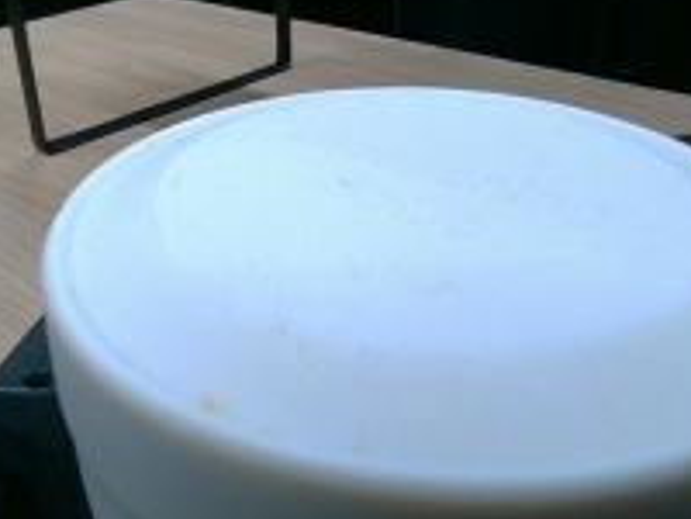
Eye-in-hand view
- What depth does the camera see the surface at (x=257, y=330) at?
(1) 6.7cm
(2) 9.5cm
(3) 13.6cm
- (1) 6.7cm
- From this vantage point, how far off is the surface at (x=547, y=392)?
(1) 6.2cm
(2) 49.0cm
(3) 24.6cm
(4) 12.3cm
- (1) 6.2cm
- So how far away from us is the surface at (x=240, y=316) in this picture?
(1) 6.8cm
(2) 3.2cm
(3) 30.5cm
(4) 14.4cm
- (1) 6.8cm
